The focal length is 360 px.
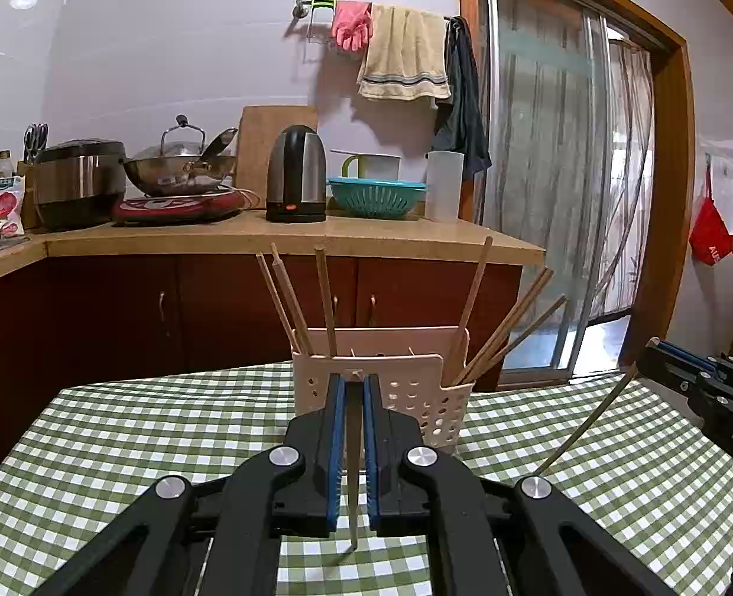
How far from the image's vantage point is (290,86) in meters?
1.06

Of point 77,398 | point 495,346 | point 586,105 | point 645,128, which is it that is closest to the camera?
point 495,346

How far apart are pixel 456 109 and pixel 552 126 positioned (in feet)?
2.51

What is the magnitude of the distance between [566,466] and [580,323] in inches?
59.62

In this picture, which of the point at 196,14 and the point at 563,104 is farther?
the point at 563,104

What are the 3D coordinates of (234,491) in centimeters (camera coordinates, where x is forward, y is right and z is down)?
(6.5, -2.7, 4.0)

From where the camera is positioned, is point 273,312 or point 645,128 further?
point 645,128

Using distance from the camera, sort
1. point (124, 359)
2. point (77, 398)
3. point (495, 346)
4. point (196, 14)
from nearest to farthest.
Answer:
point (495, 346)
point (77, 398)
point (124, 359)
point (196, 14)

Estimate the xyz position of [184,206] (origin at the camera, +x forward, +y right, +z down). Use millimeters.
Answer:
(721, -403, -203)

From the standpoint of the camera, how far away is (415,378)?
33.0 centimetres

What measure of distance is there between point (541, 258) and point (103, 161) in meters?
1.10

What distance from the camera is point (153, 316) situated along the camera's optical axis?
2.217 ft

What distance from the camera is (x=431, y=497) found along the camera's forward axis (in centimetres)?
6.9

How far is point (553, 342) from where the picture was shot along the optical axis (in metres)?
1.73

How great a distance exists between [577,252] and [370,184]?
124.1 centimetres

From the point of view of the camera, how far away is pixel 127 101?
0.97m

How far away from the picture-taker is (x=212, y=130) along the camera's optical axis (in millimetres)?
1064

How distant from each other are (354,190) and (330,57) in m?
0.55

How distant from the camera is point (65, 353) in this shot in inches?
26.18

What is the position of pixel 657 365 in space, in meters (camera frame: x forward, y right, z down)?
(0.156, 0.167, 0.039)

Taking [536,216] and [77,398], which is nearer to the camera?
[77,398]

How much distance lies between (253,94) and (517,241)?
95.1cm

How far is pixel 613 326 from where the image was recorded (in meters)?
1.92
